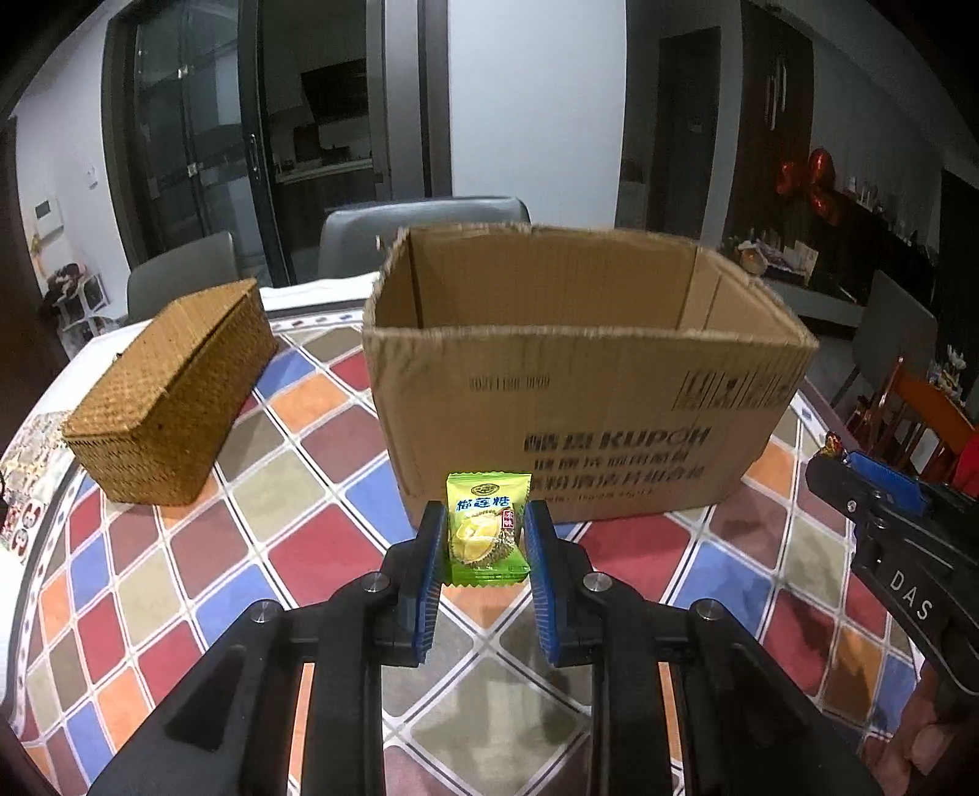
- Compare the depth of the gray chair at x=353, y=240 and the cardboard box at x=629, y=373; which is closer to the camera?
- The cardboard box
